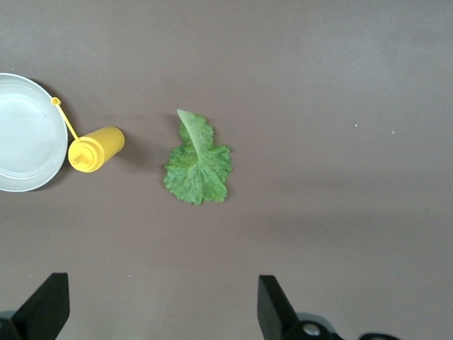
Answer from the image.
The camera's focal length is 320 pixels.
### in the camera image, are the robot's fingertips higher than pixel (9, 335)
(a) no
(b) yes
b

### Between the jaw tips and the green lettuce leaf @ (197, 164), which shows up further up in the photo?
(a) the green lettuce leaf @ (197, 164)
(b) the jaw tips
a

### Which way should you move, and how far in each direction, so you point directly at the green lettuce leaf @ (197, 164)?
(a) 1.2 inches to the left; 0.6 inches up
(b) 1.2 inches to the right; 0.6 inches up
b

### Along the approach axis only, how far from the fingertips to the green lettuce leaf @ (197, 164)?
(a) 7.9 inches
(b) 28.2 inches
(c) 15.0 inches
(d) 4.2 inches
c

